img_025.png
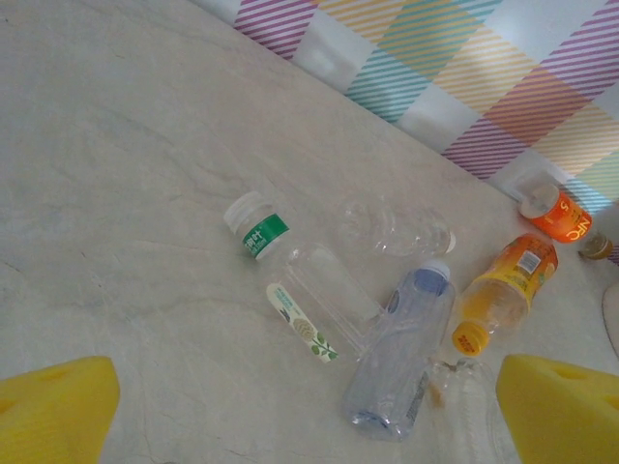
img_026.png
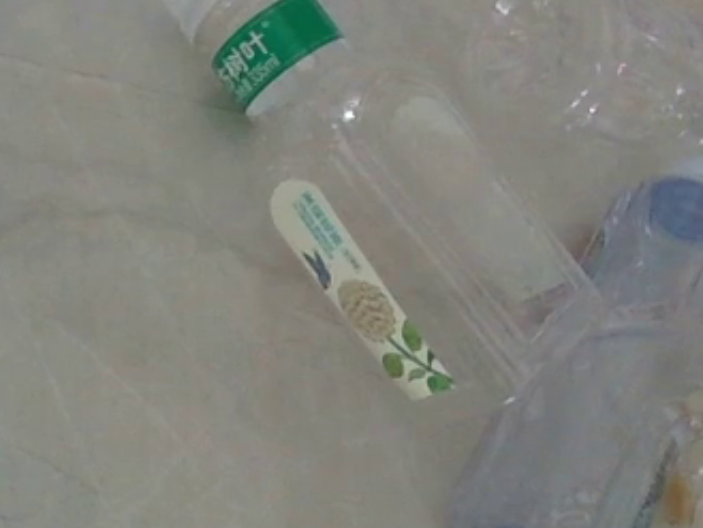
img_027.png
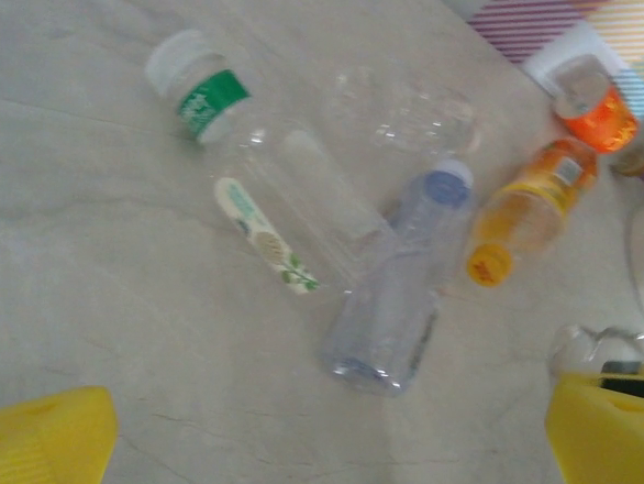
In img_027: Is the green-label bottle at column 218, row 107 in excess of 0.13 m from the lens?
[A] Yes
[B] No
[A] Yes
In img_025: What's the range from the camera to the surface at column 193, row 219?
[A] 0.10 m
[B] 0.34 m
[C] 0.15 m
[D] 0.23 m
[B] 0.34 m
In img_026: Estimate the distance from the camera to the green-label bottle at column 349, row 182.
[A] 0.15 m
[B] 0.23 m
[B] 0.23 m
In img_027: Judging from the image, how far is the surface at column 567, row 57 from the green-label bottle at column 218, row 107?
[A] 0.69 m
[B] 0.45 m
[B] 0.45 m
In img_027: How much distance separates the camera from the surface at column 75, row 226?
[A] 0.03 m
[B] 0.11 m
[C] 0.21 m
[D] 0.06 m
[C] 0.21 m
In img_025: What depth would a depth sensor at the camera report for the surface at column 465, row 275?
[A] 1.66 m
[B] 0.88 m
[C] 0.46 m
[C] 0.46 m
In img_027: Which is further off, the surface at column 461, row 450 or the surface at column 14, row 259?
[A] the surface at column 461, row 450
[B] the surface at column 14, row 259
[A] the surface at column 461, row 450
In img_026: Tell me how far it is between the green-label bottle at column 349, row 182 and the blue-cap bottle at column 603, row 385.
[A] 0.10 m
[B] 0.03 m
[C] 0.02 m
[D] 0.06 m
[A] 0.10 m
